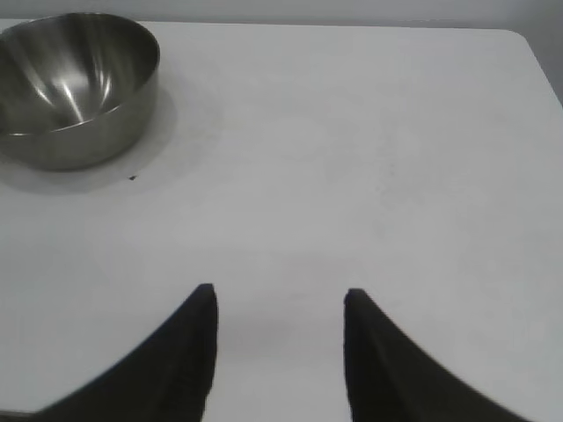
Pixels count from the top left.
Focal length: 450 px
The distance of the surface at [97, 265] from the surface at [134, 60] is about 0.221 m.
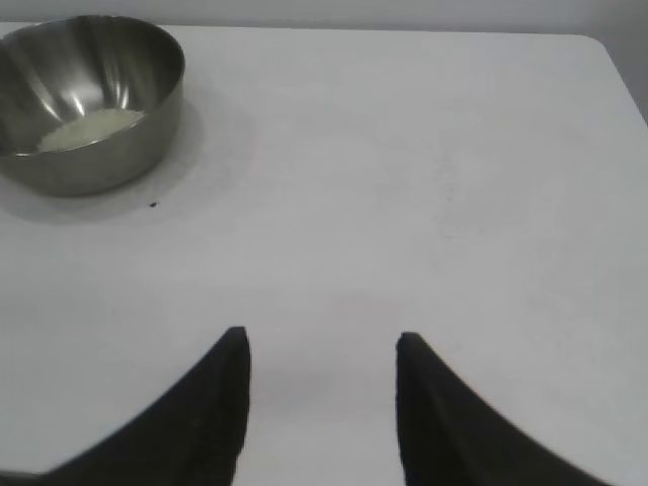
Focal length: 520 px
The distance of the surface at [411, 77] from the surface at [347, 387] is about 0.341 m.
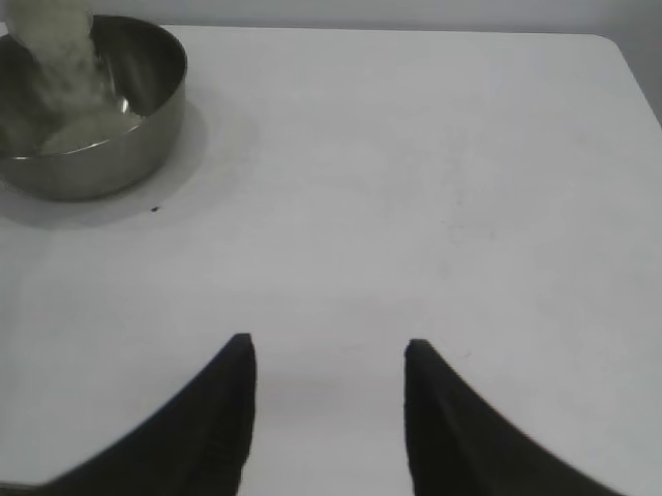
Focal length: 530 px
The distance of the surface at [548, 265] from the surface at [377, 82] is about 0.256 m.
